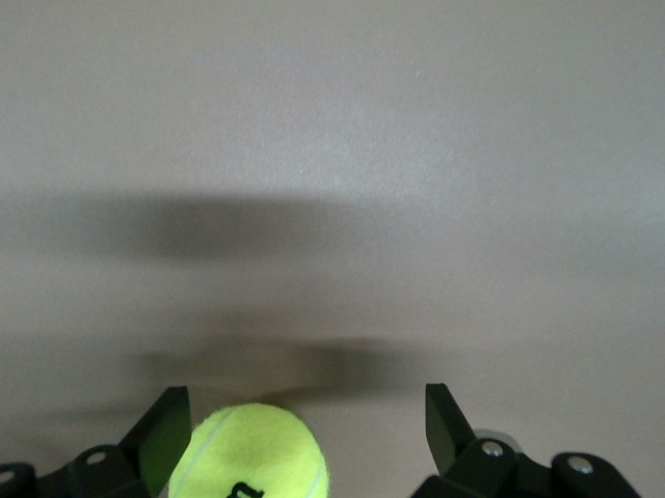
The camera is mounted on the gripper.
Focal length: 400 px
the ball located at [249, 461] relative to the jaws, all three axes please 0.8 inches to the left, 0.7 inches down and 0.6 inches back from the fingertips.
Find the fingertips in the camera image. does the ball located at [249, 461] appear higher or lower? The ball located at [249, 461] is lower in the camera image.
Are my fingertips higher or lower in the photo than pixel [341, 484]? The fingertips are higher in the photo.
